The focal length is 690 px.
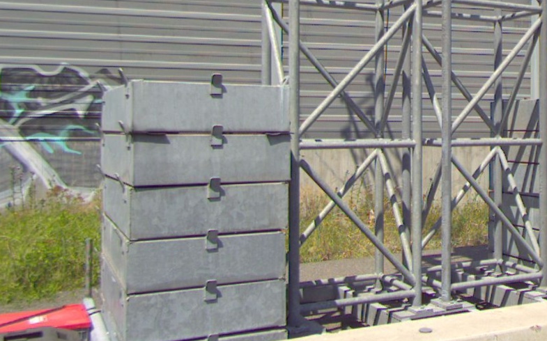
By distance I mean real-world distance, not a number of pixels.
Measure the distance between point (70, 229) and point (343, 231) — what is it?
9.76 feet

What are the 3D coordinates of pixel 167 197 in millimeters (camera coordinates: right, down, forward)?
(-468, 116, 3433)

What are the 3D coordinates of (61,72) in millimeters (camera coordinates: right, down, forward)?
(-2668, -1249, 9787)

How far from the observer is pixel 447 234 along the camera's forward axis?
8.30 metres

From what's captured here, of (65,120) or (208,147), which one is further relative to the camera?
(65,120)

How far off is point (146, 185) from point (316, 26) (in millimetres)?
6815

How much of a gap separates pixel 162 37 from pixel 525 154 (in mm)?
6120

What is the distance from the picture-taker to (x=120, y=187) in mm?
3369

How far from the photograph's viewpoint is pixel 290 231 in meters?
7.63

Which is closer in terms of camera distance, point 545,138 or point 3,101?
point 545,138

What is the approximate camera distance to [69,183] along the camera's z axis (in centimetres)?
989

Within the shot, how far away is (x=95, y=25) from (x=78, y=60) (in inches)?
20.0

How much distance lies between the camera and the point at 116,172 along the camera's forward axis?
137 inches

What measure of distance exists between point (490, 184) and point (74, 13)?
21.6 feet

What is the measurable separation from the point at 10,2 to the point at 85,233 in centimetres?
374

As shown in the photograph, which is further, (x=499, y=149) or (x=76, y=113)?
(x=76, y=113)

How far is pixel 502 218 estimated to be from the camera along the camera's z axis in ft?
16.9

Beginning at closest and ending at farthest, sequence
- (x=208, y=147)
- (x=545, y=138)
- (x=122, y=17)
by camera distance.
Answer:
(x=208, y=147) < (x=545, y=138) < (x=122, y=17)

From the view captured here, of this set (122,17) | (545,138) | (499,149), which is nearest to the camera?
(545,138)

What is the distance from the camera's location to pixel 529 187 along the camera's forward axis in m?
4.84

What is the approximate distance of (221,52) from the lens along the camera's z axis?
9.77 meters

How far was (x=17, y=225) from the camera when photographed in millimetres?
7726

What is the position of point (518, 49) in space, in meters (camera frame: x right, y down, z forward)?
(1.72, -0.82, 4.60)
